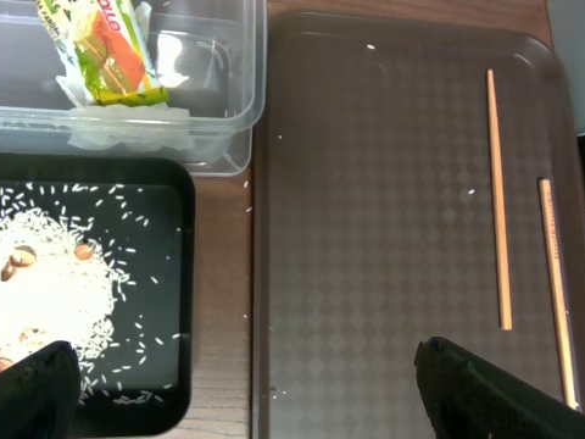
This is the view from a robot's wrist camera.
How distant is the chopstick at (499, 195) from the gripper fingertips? approximately 0.350 m
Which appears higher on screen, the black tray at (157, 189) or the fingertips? the black tray at (157, 189)
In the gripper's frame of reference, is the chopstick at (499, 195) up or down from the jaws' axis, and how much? down by 0.064 m
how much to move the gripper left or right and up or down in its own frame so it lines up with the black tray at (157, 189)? left by 0.071 m and down by 0.046 m
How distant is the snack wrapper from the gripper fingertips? approximately 0.242 m
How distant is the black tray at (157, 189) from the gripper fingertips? approximately 0.242 m
